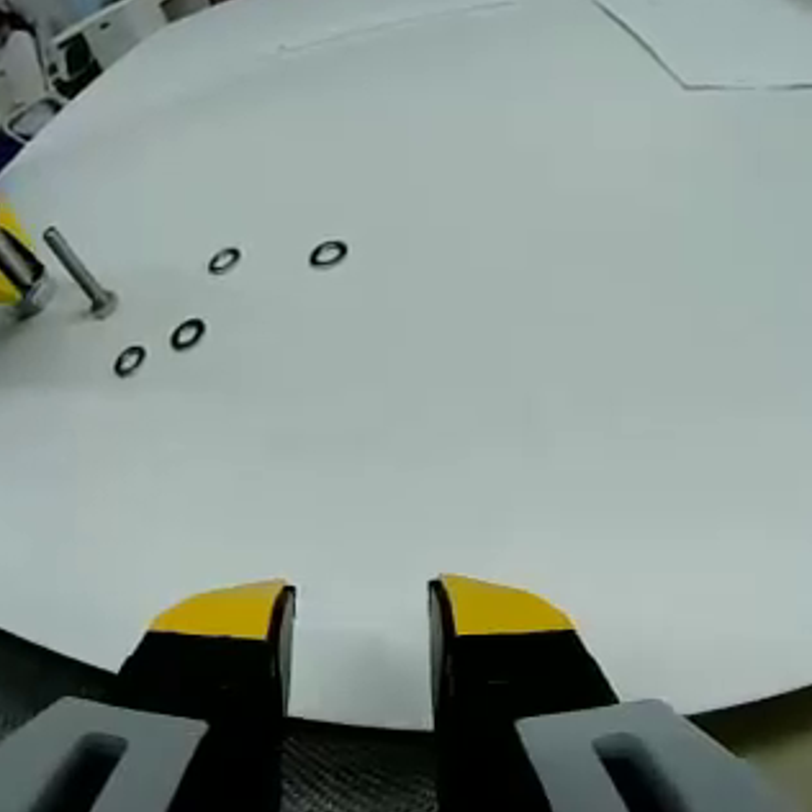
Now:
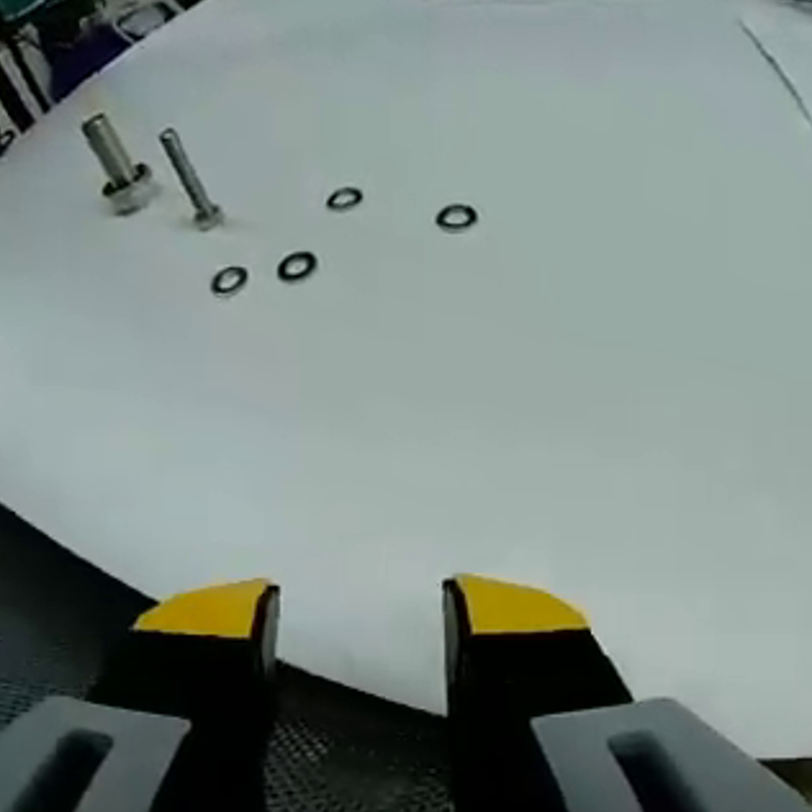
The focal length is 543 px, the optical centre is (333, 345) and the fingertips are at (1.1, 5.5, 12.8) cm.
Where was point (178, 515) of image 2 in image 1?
[130, 593]
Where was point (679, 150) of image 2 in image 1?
[544, 134]
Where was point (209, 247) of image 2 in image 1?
[108, 333]
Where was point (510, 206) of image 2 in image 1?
[381, 229]
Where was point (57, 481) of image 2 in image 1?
[18, 585]
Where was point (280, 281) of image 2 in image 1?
[174, 352]
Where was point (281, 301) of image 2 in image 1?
[182, 370]
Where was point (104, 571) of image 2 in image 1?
[80, 661]
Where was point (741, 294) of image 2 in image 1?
[627, 256]
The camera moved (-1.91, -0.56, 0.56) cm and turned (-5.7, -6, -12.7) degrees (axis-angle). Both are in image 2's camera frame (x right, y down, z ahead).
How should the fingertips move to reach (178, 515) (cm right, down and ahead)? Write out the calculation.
In image 1: (130, 593)
Lens distortion: too large to triangulate
Depth by eye ~ 18.4 cm
Right of the camera ~ -5.6 cm
Down from the camera ~ 6.2 cm
From the fingertips = (right, down, depth) - fingertips = (-5.6, 6.2, 18.4) - (1.1, 5.5, 12.8) = (-6.7, 0.7, 5.6) cm
Would closing now pinch that exact spot? no
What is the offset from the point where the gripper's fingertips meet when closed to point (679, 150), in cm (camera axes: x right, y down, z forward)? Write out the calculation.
In image 1: (544, 134)
Lens distortion: too large to triangulate
Depth by eye ~ 24.2 cm
Right of the camera ~ 19.2 cm
Down from the camera ~ -10.8 cm
From the fingertips = (right, down, depth) - fingertips = (19.2, -10.8, 24.2) - (1.1, 5.5, 12.8) = (18.1, -16.3, 11.4) cm
Would closing now pinch that exact spot? no
